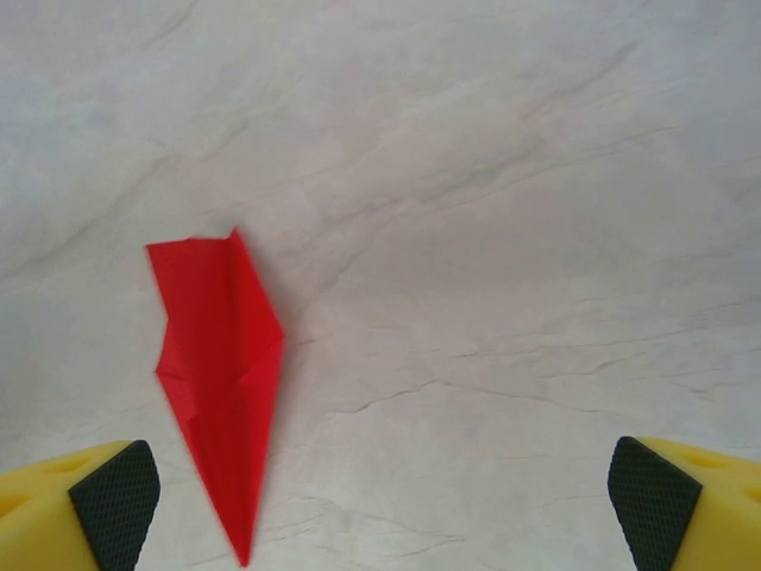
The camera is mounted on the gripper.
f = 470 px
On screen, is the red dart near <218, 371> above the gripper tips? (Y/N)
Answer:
Y
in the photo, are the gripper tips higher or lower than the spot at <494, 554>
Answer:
higher
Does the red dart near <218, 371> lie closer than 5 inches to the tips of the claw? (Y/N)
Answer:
N
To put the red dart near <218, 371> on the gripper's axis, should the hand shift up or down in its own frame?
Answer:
down
